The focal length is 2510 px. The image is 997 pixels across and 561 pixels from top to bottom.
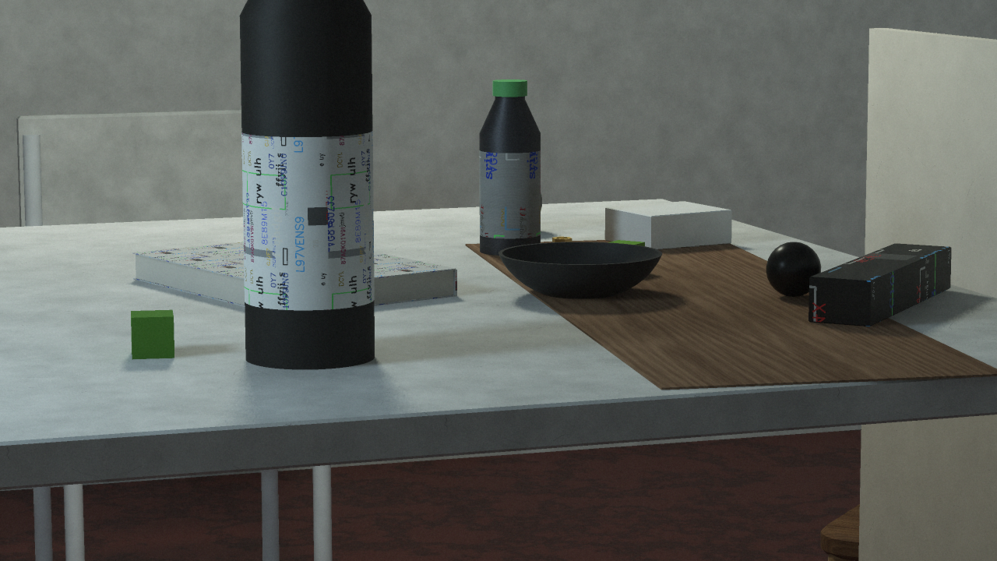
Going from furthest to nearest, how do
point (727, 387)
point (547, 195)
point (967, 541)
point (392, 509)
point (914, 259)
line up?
1. point (547, 195)
2. point (392, 509)
3. point (967, 541)
4. point (914, 259)
5. point (727, 387)

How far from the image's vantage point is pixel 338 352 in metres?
1.674

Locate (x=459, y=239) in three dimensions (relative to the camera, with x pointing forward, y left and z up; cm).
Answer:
(230.1, 3.5, 3.7)

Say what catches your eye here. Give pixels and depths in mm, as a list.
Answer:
- bottle [509, 171]: 2175 mm
- box [669, 224]: 2222 mm

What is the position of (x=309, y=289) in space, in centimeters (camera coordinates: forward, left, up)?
(166.2, 12.5, -0.6)

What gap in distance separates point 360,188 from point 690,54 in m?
3.822

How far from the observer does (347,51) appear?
64.95 inches

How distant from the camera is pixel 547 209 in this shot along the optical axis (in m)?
2.516

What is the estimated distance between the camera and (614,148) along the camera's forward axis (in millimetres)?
5414

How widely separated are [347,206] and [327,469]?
2210 mm

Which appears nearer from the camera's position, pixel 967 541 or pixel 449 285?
pixel 449 285

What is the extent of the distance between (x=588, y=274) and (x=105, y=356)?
0.395m

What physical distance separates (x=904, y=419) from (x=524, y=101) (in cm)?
64.9

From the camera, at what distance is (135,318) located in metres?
1.705

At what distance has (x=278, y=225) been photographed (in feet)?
5.442

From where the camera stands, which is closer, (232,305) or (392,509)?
(232,305)

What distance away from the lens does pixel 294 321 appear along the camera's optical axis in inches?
65.58

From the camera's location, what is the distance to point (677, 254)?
7.193 ft
